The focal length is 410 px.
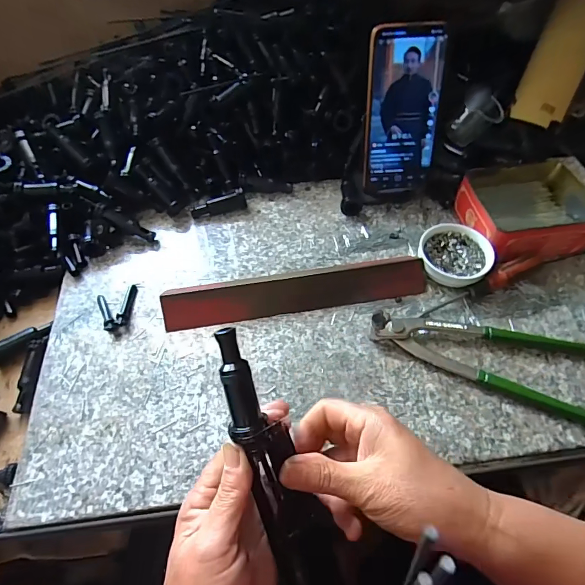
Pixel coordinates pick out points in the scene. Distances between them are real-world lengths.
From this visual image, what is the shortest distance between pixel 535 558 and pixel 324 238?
33.4cm

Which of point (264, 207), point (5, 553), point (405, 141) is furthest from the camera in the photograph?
point (5, 553)

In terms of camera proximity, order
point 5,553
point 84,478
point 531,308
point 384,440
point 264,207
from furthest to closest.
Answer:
1. point 5,553
2. point 264,207
3. point 531,308
4. point 84,478
5. point 384,440

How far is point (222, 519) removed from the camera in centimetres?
22.2

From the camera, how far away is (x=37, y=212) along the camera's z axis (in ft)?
1.457

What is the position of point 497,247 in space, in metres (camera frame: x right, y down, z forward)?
(0.208, -0.045, 0.412)

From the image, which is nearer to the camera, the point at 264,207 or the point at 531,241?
the point at 531,241

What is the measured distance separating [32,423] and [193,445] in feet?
0.463

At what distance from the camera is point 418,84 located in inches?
16.48

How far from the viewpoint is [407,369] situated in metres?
0.371

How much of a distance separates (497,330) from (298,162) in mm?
296

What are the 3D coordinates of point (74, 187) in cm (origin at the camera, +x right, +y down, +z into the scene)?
(-24.8, -12.0, 46.3)

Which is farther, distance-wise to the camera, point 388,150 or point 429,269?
point 388,150

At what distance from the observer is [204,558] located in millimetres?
211

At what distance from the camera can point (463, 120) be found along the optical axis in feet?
1.600

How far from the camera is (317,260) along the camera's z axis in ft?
1.472

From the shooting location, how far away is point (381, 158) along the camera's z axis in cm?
45.9

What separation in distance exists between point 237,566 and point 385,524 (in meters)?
0.088

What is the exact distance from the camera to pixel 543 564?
0.228 m

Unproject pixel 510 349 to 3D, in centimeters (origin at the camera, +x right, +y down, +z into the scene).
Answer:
(20.4, 5.3, 38.2)

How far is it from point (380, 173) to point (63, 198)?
359mm

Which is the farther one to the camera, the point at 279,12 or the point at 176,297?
the point at 279,12

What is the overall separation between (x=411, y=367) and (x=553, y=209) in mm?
288
